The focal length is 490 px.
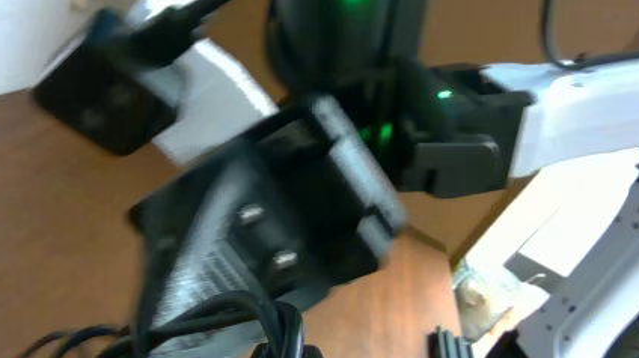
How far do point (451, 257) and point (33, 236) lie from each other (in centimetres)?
80.6

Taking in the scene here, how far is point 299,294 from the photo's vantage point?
0.587 feet

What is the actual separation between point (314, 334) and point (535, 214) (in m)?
2.257

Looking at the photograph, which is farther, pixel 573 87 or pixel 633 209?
pixel 633 209

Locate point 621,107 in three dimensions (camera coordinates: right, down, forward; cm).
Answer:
(18.0, -4.2, 30.0)

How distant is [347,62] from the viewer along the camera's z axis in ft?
0.777

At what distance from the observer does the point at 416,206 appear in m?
1.036

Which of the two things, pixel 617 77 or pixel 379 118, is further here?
pixel 617 77

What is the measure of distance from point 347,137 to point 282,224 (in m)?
0.041

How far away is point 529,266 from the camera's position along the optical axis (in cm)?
267.6

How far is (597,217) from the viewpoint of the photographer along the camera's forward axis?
2503 millimetres

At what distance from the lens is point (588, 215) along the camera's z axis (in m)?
2.509

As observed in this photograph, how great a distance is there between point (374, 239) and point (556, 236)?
8.879 feet

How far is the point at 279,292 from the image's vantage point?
176 mm

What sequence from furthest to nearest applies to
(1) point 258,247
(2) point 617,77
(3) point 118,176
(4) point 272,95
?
(4) point 272,95, (3) point 118,176, (2) point 617,77, (1) point 258,247

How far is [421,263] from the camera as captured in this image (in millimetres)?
934

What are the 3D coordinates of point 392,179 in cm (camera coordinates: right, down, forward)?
(4.0, 0.1, 27.2)

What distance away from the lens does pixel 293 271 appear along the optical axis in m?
0.179

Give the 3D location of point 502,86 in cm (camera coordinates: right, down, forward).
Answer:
(10.4, -5.3, 28.6)

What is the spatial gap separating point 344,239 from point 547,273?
2.807 meters

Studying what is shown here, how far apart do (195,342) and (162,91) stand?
90 millimetres

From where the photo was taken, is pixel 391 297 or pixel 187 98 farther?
pixel 391 297

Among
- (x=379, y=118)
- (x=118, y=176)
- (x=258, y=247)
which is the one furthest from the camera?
(x=118, y=176)
